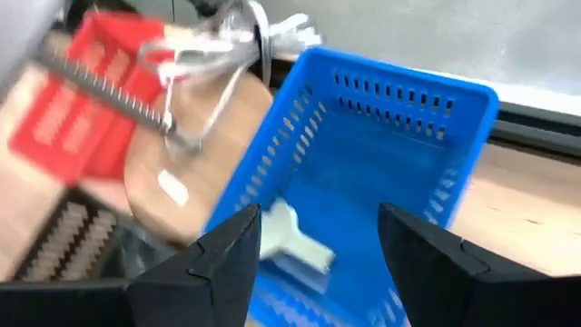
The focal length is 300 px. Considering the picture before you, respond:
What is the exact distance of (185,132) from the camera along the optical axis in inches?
8.71

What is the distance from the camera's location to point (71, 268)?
23.2 centimetres

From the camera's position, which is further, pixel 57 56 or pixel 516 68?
pixel 516 68

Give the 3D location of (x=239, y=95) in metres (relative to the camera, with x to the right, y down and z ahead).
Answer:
(-0.043, -0.051, 0.220)

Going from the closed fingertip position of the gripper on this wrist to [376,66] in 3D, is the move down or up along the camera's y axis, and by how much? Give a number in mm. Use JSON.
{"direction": "up", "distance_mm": 72}

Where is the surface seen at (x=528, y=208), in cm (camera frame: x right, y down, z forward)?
(13.2, 2.5, 16.5)

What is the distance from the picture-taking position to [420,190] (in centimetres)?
18.3

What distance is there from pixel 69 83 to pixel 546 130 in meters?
0.249

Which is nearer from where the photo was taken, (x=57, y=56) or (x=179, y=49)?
(x=57, y=56)

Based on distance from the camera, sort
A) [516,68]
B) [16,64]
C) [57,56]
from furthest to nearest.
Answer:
[516,68] → [57,56] → [16,64]

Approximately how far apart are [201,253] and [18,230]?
369mm

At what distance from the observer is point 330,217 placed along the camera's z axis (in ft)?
0.645

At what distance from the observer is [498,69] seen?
0.633ft

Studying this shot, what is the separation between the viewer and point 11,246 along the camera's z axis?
0.305 metres

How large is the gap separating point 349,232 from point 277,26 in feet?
0.516

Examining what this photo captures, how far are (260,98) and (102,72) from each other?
0.204 m

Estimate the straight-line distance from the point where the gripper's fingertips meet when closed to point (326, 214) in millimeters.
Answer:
91

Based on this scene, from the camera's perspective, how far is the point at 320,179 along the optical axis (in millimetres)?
207

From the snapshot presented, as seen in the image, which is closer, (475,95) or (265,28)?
(475,95)

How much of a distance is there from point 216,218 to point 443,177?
137mm

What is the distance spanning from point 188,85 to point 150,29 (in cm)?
7.1

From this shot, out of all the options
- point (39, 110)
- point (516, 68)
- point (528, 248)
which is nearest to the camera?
point (528, 248)

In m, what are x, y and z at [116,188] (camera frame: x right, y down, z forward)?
(-0.148, 0.020, 0.240)

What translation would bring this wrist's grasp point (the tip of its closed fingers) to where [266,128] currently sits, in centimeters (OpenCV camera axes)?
(-2.8, -4.0, 6.4)

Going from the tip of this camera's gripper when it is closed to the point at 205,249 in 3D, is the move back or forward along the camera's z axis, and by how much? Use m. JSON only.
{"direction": "back", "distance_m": 0.039}

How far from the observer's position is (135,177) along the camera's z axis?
0.231 meters

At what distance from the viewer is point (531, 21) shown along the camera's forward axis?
196 millimetres
